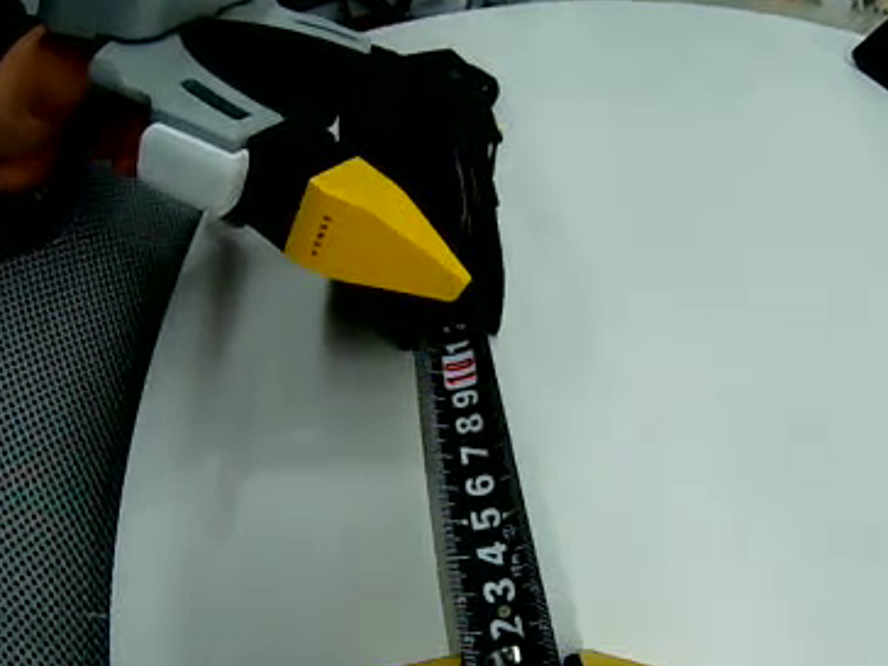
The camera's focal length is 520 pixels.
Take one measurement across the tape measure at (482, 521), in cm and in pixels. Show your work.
Physical size ≈ 2.2 cm
Opposite edges: (437, 532), (525, 512)
Size in the image = sqrt((525 - 437)^2 + (532 - 512)^2) = 90 px
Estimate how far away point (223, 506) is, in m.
0.152
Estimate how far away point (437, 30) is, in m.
0.366
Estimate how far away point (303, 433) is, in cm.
16.5
